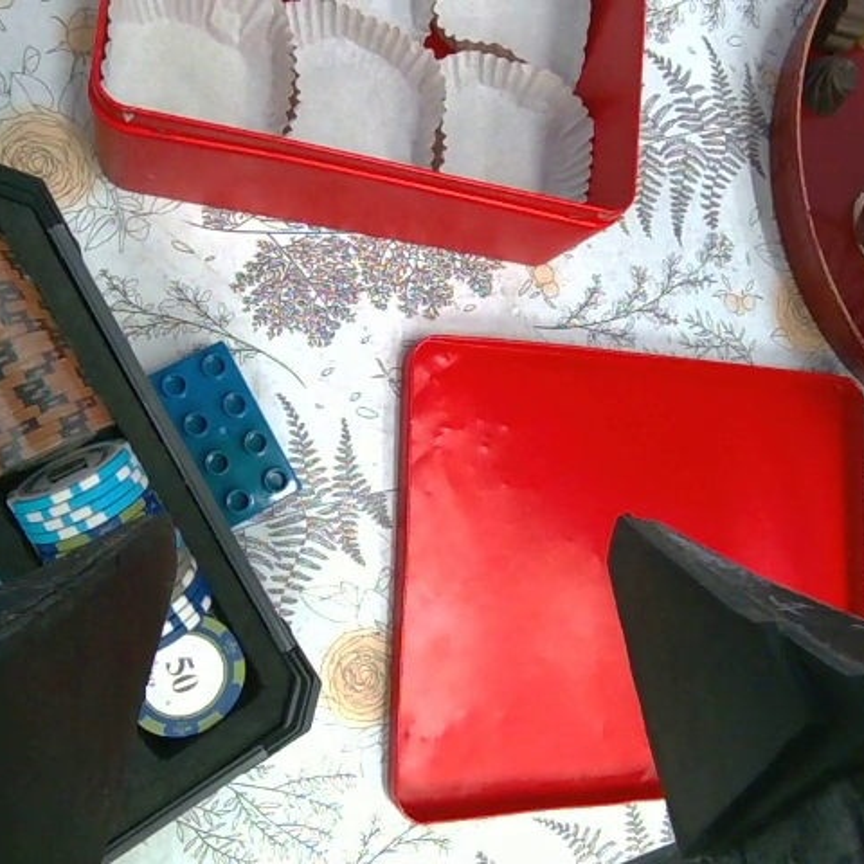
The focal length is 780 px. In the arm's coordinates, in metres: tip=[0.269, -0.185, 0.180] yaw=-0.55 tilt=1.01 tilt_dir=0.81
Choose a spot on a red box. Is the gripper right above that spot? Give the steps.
Red box: at (207, 162)
Spot straight below the gripper: (265, 528)
Gap right in the image ≈ -0.029 m
Gap up in the image ≈ 0.128 m
Image right, in the arm's axes = (cos(yaw), sin(yaw)) = (cos(-0.55), sin(-0.55)) = (0.853, -0.523)
Image up, in the arm's axes = (-sin(yaw), cos(yaw)) = (0.523, 0.853)
Move = gap right × image right + gap up × image up = -0.029 × (0.853, -0.523) + 0.128 × (0.523, 0.853) = (0.042, 0.124) m
Target = tip + move = (0.269, -0.185) + (0.042, 0.124) = (0.311, -0.061) m
Length of the move = √(0.042² + 0.124²) = 0.131 m
Lined up (within 0.02 m)? 0.131 ≥ 0.02, so no
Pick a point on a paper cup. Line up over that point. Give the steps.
Paper cup: at (197, 63)
Spot straight below the gripper: (265, 528)
Gap right in the image ≈ -0.032 m
Gap up in the image ≈ 0.184 m
Image right, in the arm's axes = (cos(yaw), sin(yaw)) = (cos(-0.55), sin(-0.55)) = (0.853, -0.523)
Image up, in the arm's axes = (-sin(yaw), cos(yaw)) = (0.523, 0.853)
Move = gap right × image right + gap up × image up = -0.032 × (0.853, -0.523) + 0.184 × (0.523, 0.853) = (0.069, 0.174) m
Target = tip + move = (0.269, -0.185) + (0.069, 0.174) = (0.338, -0.011) m
Length of the move = √(0.069² + 0.174²) = 0.187 m
Lined up to begin with (within 0.02 m)? 0.187 ≥ 0.02, so no
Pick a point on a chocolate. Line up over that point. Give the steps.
Chocolate: at (832, 71)
Spot straight below the gripper: (265, 528)
Gap right in the image ≈ 0.279 m
Gap up in the image ≈ 0.231 m
Image right, in the arm's axes = (cos(yaw), sin(yaw)) = (cos(-0.55), sin(-0.55)) = (0.853, -0.523)
Image up, in the arm's axes = (-sin(yaw), cos(yaw)) = (0.523, 0.853)
Move = gap right × image right + gap up × image up = 0.279 × (0.853, -0.523) + 0.231 × (0.523, 0.853) = (0.359, 0.051) m
Target = tip + move = (0.269, -0.185) + (0.359, 0.051) = (0.628, -0.134) m
Length of the move = √(0.359² + 0.051²) = 0.363 m
Lined up to begin with (within 0.02 m)? 0.363 ≥ 0.02, so no
